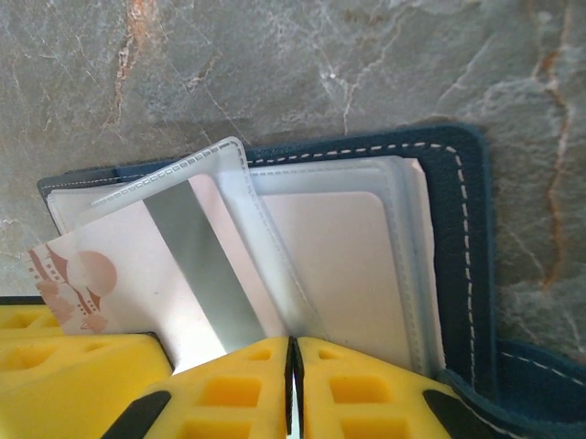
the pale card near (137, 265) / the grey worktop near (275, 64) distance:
6.4 centimeters
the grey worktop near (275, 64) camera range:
7.1 centimeters
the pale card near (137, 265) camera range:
9.7 centimeters
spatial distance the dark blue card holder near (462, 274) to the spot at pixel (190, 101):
7.2 centimeters
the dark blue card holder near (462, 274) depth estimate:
6.5 centimeters
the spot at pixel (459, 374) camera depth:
7.2 centimeters
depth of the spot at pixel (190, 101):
8.7 centimeters
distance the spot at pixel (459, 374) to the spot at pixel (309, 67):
6.8 centimeters
